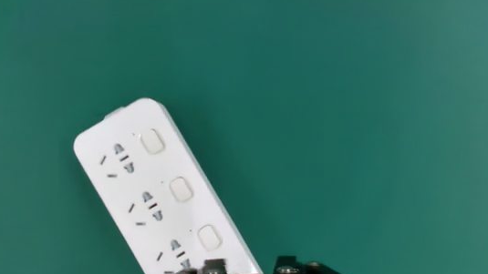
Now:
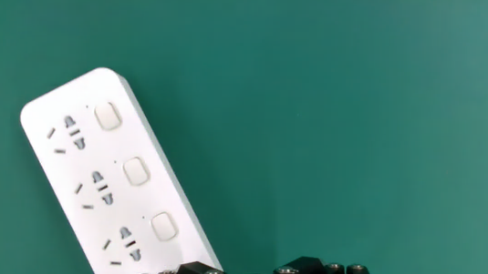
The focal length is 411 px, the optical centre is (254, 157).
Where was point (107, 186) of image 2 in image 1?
[156, 204]
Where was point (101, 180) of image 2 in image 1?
[151, 199]
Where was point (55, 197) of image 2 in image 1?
[108, 215]
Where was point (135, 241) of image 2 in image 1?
[184, 252]
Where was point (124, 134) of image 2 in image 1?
[168, 156]
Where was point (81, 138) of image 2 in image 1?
[130, 163]
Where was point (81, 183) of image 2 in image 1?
[133, 203]
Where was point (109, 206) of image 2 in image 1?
[159, 221]
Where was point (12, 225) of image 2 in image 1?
[71, 243]
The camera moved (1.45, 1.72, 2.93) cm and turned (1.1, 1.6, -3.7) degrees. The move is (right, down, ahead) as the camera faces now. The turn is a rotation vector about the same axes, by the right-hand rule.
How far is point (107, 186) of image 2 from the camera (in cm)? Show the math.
In image 1: (156, 204)
Lens distortion: small
Without the rotation = (156, 204) rotated by (-1.1, -1.6, 3.7) degrees = (140, 206)
Disparity in x = 140 - 107 = 33 px
Pixels from centre = 140 - 254 = -114 px
Depth = (focal length * move right - pixels from centre * move ahead) / disparity = (411 * 1.45 - (-114) * 2.93) / 33 = (595.95 - (-334.02)) / 33 = 929.97 / 33 = 28.2 cm
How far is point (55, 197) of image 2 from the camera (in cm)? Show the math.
In image 1: (108, 215)
Lens distortion: small
Without the rotation = (108, 215) rotated by (-1.1, -1.6, 3.7) degrees = (91, 214)
Disparity in x = 91 - 55 = 36 px
Pixels from centre = 91 - 254 = -163 px
Depth = (focal length * move right - pixels from centre * move ahead) / disparity = (411 * 1.45 - (-163) * 2.93) / 36 = (595.95 - (-477.59)) / 36 = 1073.54 / 36 = 29.8 cm
